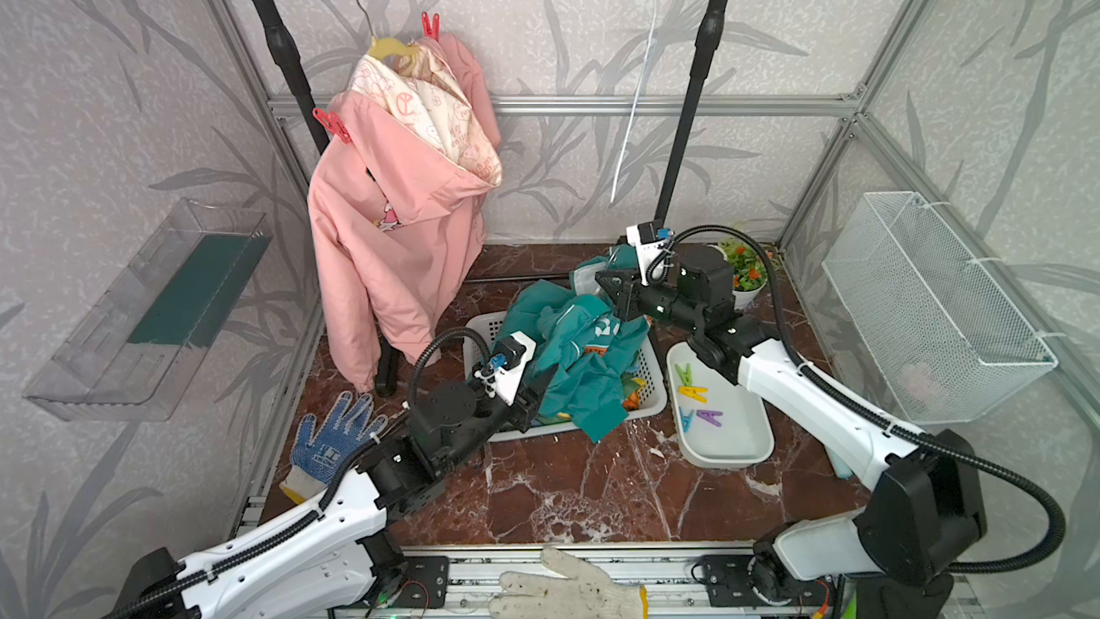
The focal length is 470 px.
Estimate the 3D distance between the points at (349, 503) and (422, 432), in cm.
10.8
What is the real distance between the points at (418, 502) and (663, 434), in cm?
52.6
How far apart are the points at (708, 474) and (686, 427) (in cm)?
9.0
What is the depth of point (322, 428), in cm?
91.6
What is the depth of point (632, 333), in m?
0.906
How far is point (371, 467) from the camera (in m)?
0.540
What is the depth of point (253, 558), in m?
0.446
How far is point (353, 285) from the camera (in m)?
0.683
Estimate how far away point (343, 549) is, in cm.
62.6
